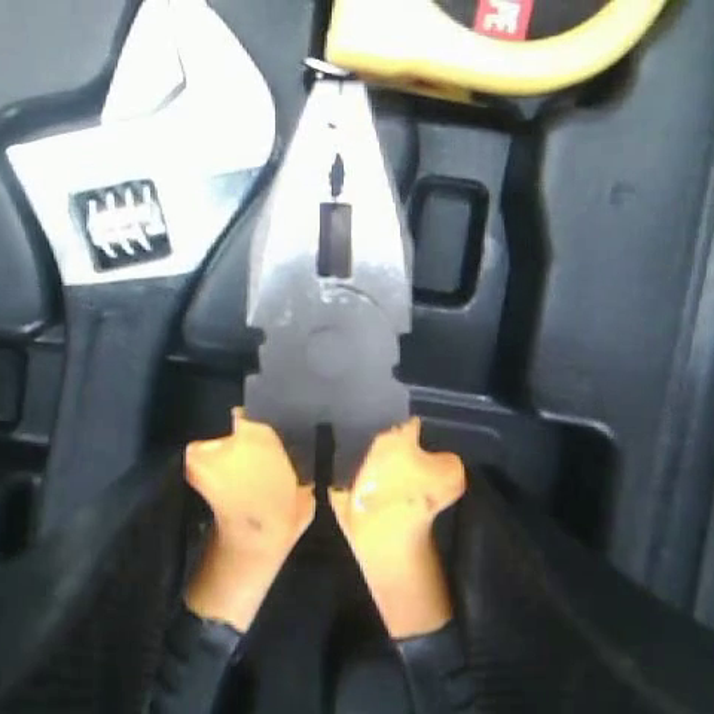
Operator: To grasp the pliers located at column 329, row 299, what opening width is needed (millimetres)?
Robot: Approx. 25 mm.
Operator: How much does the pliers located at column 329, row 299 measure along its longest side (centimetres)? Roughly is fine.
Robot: Approx. 5 cm.
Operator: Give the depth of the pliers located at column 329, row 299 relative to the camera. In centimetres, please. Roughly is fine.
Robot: Approx. 11 cm.
